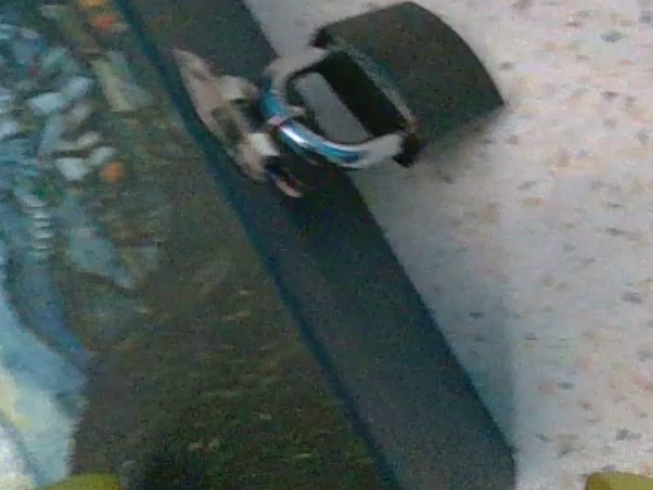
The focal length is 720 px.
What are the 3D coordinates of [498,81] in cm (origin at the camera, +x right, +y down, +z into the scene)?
(3.7, -3.5, 15.2)

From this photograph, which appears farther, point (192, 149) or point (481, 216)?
point (481, 216)

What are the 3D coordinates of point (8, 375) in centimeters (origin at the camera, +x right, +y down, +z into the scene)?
(-4.4, 1.8, 10.0)

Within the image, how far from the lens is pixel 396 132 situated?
134 millimetres

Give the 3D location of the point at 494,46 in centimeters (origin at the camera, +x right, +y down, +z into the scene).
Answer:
(3.6, -4.2, 15.2)

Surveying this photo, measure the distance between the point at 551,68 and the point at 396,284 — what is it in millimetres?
56

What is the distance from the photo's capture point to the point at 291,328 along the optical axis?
0.085 metres

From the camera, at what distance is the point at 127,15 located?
8.9 centimetres

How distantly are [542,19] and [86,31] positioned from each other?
0.320ft

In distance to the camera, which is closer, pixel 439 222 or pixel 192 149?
pixel 192 149

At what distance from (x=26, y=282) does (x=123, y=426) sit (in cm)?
2.4

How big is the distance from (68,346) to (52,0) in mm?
45

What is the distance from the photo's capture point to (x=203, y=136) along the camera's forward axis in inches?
3.43

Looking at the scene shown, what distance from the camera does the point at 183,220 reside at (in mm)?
87

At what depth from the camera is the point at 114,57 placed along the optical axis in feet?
0.292

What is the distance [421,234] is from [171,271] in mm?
81

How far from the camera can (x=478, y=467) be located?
0.120 m

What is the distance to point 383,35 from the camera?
137 millimetres

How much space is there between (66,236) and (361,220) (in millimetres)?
66

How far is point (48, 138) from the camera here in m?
0.094

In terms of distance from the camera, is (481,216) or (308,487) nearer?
(308,487)
